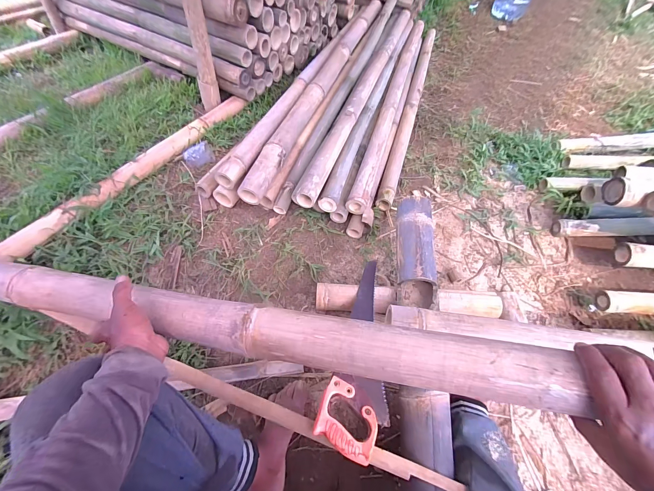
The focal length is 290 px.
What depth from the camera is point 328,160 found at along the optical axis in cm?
92.0

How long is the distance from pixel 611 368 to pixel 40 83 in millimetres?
2102

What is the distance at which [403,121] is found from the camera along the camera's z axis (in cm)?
128.5

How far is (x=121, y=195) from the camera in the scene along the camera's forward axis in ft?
2.96

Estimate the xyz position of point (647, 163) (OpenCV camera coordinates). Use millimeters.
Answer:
(1347, -345, 1208)

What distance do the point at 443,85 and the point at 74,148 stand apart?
1.83 meters

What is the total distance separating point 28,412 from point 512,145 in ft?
5.63

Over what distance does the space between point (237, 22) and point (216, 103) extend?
0.32m

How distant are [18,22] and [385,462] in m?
2.83

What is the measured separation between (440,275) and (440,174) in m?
0.50

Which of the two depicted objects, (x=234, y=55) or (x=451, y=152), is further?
(x=451, y=152)

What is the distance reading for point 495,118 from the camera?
1473 mm

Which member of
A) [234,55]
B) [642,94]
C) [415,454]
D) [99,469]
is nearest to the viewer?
[99,469]

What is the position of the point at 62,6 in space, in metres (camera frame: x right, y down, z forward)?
(-1.423, -1.284, 1.549)

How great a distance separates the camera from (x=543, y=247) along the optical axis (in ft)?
3.45

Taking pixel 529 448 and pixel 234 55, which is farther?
pixel 234 55

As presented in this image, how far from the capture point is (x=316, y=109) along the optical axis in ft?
3.86

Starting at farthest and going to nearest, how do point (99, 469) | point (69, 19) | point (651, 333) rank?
point (69, 19) → point (651, 333) → point (99, 469)

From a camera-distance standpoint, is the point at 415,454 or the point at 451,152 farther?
the point at 451,152

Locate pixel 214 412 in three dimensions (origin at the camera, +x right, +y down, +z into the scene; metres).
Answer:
(-0.254, 0.375, 0.648)

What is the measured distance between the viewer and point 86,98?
122.7cm

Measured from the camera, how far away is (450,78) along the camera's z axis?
1.78 m

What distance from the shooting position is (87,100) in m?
1.22
